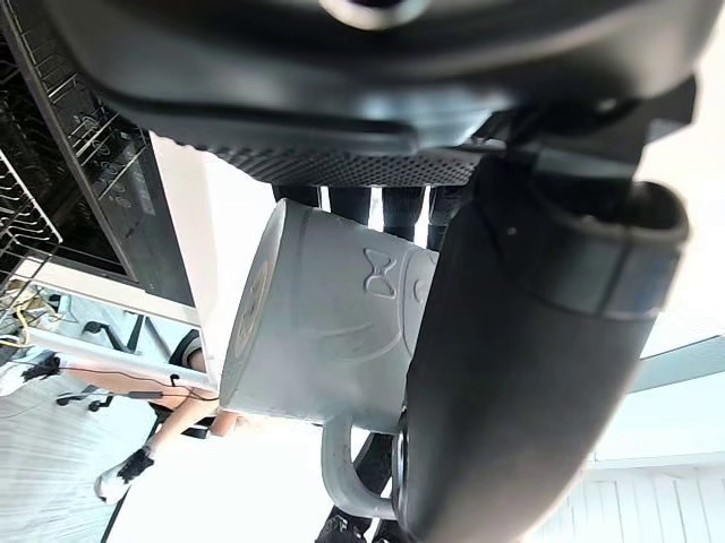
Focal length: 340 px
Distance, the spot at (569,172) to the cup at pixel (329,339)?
About 6.9 centimeters apart.
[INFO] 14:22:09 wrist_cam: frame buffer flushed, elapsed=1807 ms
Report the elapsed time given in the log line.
The elapsed time in the log line is 1807 ms.
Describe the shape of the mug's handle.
Curved, like a loop
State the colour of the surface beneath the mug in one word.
White
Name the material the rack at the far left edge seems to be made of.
Thin metal wire
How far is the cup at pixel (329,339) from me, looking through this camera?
It's 9.2 centimeters away.
